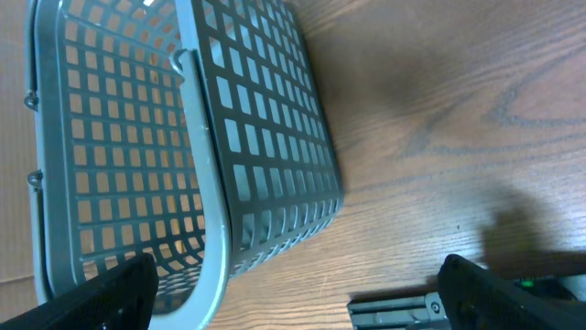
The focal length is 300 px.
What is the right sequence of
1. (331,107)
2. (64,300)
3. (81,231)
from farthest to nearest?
(331,107)
(81,231)
(64,300)

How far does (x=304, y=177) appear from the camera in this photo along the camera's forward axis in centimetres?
28.8

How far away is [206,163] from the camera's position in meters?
0.165

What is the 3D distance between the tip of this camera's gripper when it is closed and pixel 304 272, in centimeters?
37.3

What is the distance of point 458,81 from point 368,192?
17.1 cm

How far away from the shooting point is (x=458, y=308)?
0.273ft

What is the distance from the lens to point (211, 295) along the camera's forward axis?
160mm

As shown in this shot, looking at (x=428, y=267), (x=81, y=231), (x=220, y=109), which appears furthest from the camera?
(x=428, y=267)

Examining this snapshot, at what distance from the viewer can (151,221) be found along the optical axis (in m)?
0.347

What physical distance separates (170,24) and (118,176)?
0.233 meters

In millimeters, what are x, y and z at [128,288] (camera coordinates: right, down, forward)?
(-46, 34, 82)

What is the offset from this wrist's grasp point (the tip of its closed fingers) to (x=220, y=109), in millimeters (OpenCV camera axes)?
(-46, -69, 91)

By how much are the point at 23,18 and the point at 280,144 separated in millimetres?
560

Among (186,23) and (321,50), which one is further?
(321,50)

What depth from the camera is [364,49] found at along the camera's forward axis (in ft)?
1.342

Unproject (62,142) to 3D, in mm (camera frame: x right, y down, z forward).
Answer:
(-228, -22, 288)

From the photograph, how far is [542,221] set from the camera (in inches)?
11.77

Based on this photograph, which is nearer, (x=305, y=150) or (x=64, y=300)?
(x=64, y=300)

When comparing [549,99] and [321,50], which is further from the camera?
[321,50]

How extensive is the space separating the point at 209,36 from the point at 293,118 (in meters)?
0.129

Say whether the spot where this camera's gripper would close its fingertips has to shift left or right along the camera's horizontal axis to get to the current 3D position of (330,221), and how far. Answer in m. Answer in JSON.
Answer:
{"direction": "right", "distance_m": 0.045}

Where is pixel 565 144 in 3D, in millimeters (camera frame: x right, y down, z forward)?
(268, -21, 292)

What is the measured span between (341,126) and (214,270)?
0.306 m

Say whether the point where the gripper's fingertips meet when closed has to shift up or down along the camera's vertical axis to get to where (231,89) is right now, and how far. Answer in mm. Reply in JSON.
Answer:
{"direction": "up", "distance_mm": 88}

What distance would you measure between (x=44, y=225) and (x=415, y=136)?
0.393 metres

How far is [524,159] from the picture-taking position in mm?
309

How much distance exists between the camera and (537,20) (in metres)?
0.308
